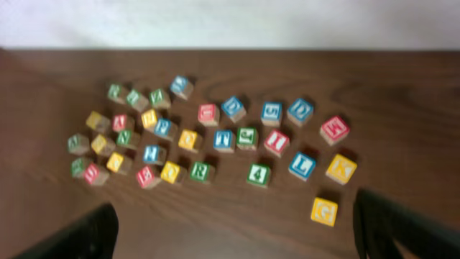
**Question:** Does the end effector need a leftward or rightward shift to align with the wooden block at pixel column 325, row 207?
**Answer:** The answer is right.

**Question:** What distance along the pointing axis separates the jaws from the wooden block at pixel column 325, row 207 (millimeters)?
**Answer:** Roughly 176 mm ahead of the tips.

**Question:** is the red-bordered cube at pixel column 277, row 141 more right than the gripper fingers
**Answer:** yes

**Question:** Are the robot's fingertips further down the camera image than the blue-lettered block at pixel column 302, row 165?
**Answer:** Yes.

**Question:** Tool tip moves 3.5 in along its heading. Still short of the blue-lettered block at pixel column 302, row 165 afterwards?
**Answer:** yes

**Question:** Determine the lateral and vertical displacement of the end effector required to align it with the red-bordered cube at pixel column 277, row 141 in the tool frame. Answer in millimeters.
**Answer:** Aligning the claw with the red-bordered cube at pixel column 277, row 141 in the gripper's own frame takes 76 mm right and 101 mm down.

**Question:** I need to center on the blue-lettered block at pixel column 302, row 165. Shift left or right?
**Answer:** Should be right.

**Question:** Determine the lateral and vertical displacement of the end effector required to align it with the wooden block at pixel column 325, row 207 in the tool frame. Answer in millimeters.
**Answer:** To line the gripper up with the wooden block at pixel column 325, row 207 in its own frame, it should move 133 mm right and 161 mm down.

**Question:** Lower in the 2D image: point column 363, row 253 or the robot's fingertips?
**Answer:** In the 2D image, point column 363, row 253 appears lower than the robot's fingertips.

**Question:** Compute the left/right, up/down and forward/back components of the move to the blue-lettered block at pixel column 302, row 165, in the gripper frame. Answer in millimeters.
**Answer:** Go 111 mm right, 122 mm down and 222 mm forward.

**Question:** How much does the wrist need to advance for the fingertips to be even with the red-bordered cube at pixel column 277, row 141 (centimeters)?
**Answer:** Approximately 25.7 cm.

